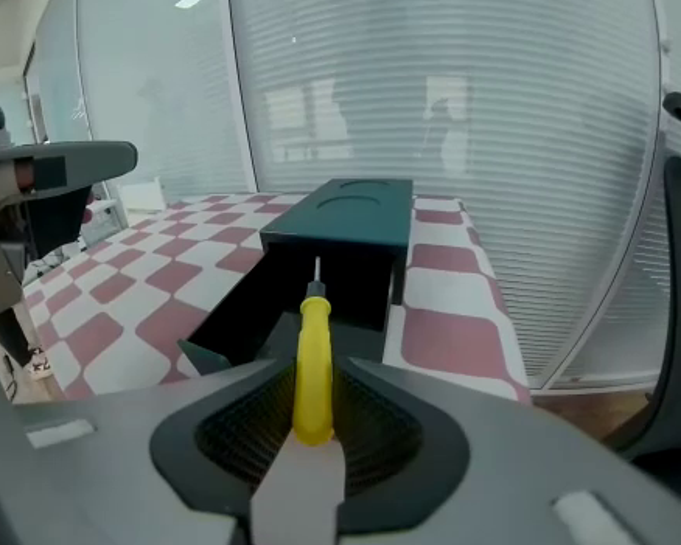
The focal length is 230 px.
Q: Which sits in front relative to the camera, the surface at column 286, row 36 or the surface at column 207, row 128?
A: surface at column 286, row 36
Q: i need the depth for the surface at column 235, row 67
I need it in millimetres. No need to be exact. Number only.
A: 440
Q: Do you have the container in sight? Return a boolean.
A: True
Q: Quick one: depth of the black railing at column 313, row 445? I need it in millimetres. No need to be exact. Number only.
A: Not in view.
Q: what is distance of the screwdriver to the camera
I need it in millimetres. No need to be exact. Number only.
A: 120
